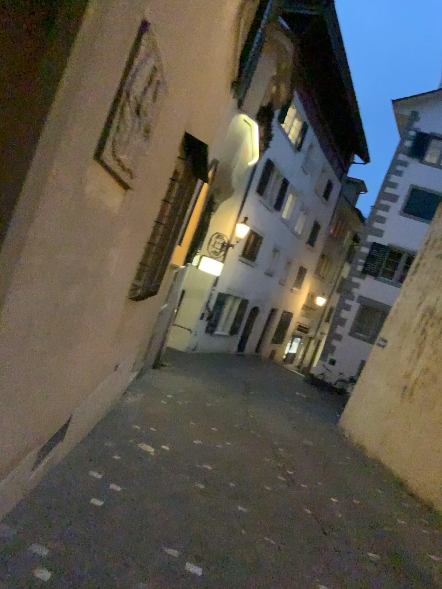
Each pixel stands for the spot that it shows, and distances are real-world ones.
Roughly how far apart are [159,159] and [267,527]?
3.12m

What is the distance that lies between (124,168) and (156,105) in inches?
22.5

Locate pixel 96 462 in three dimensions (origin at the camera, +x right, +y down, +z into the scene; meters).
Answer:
(-1.01, 1.42, 4.01)

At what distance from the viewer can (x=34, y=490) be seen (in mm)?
3064

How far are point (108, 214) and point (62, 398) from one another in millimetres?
1332

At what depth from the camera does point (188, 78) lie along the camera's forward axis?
3.52 meters

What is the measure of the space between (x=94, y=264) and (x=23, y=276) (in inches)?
41.1

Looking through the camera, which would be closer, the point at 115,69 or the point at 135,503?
the point at 115,69

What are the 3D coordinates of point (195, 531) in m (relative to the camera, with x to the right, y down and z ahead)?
(-0.18, 1.73, 3.49)

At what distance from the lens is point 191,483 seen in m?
4.46

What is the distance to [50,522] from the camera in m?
2.79

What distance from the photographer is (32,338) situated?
2.09 meters

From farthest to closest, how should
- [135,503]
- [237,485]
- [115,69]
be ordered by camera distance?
1. [237,485]
2. [135,503]
3. [115,69]

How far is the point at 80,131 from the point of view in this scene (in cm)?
177

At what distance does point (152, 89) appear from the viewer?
2459 mm

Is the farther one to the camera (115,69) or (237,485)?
(237,485)

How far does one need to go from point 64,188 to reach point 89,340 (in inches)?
69.1

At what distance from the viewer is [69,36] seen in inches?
55.2

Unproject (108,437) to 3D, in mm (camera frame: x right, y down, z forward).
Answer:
(-1084, 1441, 4746)

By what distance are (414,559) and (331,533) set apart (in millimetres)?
795

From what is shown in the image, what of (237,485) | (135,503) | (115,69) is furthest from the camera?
(237,485)

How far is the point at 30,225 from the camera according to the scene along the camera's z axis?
1581 millimetres
